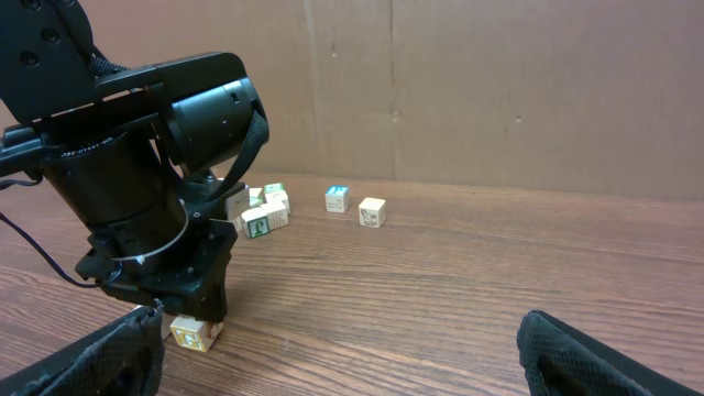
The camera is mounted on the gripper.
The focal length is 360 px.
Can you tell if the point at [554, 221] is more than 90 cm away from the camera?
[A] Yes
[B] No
[B]
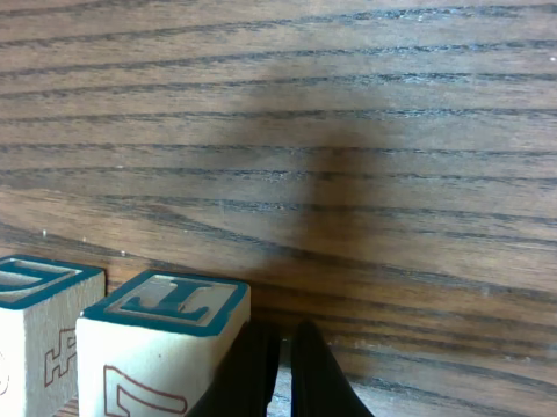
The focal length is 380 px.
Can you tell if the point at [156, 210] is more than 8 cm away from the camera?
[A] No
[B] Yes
[B]
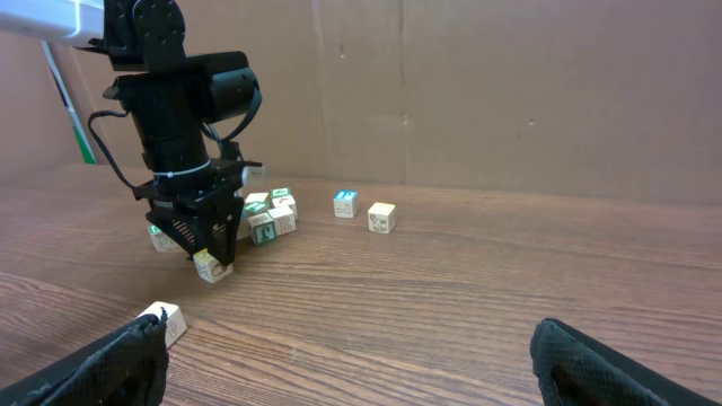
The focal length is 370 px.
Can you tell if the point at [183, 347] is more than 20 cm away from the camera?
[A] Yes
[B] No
[A]
